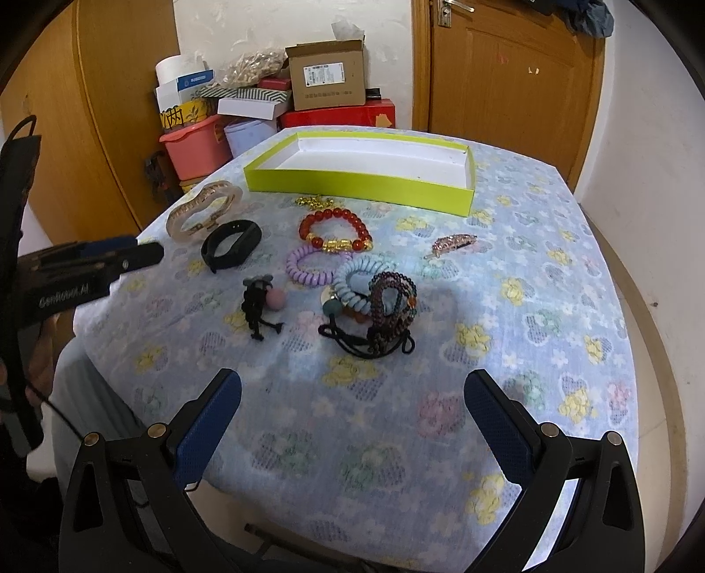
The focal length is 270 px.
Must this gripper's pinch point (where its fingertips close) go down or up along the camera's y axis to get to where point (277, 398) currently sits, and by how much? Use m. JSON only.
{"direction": "down", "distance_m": 0.025}

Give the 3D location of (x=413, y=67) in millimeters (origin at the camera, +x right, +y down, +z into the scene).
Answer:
(235, -858, 727)

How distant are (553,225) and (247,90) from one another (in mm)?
907

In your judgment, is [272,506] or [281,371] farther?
[281,371]

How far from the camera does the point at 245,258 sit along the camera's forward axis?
23.1cm

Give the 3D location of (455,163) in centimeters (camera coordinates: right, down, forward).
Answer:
(15.3, -19.3, 34.2)

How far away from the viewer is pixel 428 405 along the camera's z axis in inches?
5.67

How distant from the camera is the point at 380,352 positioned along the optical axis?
16.0cm

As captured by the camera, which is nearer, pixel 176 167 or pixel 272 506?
pixel 272 506

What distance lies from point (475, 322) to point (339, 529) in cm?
15.8

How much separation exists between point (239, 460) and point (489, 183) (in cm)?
39.9

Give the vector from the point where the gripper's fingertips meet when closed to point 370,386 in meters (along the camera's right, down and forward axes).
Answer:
(0.011, 0.017, 0.026)

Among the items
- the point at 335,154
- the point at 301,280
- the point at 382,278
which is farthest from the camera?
the point at 335,154

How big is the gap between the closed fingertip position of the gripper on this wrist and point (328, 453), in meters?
0.051

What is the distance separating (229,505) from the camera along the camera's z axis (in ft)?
0.349

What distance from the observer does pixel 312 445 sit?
0.133m

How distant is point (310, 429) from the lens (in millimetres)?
139

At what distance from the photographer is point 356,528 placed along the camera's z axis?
100 millimetres

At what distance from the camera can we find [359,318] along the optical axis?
184 mm

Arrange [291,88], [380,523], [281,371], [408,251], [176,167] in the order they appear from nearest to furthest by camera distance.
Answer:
[380,523] → [281,371] → [408,251] → [291,88] → [176,167]

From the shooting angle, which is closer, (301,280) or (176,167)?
(301,280)

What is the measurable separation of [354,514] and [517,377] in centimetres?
12.9

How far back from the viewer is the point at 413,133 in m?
0.443

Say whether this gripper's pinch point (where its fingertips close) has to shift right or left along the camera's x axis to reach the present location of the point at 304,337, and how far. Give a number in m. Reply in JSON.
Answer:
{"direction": "left", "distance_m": 0.032}

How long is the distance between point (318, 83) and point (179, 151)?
537 millimetres

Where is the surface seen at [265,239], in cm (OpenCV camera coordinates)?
(-8.3, -5.5, 25.1)

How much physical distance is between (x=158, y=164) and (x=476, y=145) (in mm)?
984
